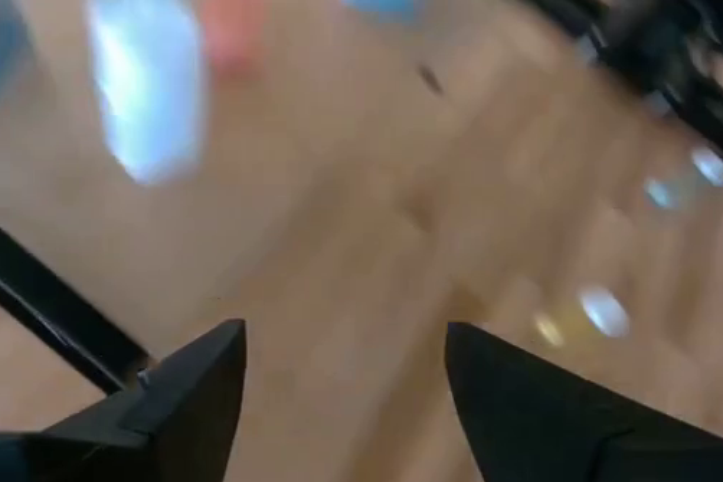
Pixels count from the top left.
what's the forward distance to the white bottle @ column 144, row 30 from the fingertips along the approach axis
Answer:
Approximately 2.2 inches
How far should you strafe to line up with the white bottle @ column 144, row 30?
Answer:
Left 2.4 inches
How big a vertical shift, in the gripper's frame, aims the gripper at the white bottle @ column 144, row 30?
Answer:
Up 2.9 inches
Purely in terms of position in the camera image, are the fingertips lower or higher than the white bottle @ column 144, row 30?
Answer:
Lower
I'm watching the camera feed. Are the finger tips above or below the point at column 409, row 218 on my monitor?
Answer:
Below
